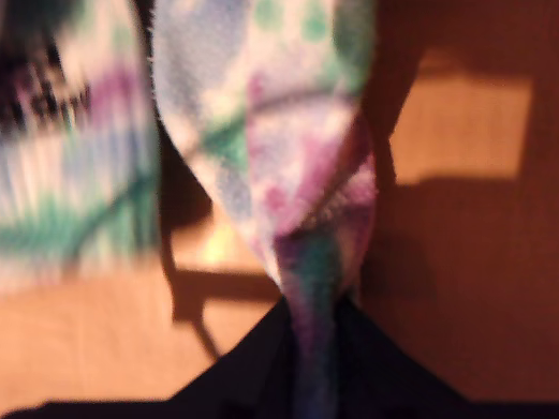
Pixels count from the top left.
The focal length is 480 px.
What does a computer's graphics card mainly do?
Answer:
Renders images for the display
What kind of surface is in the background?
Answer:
An orange-brown, wood-like surface
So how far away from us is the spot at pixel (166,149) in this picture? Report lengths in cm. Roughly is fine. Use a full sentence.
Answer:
From the lens, the spot at pixel (166,149) is about 14 centimeters away.
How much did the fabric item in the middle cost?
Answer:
I can't tell its price from the photo.
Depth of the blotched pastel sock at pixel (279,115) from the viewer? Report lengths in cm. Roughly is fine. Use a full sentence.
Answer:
Relative to the camera, the blotched pastel sock at pixel (279,115) sits at a depth of 11 centimeters.
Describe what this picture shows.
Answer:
A blurry close-up shows a soft, multicoloured piece of fabric bunched up at the dark gripper, with a similar piece to its left and patches of light and shadow behind them.
